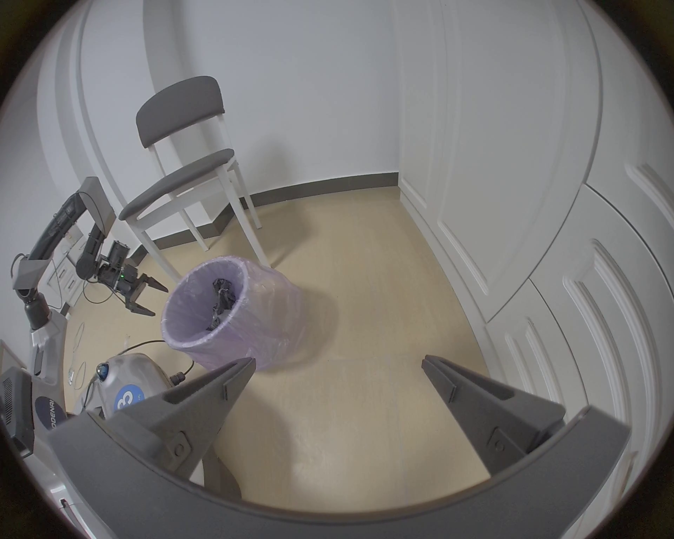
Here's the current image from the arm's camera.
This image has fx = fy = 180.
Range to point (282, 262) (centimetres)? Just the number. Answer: 72.1
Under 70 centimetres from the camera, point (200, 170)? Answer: Yes.
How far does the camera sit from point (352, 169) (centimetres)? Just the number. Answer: 100.7
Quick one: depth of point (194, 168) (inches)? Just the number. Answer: 14.3
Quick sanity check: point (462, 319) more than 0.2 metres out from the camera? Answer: Yes.
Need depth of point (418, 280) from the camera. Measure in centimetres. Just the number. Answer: 57.6
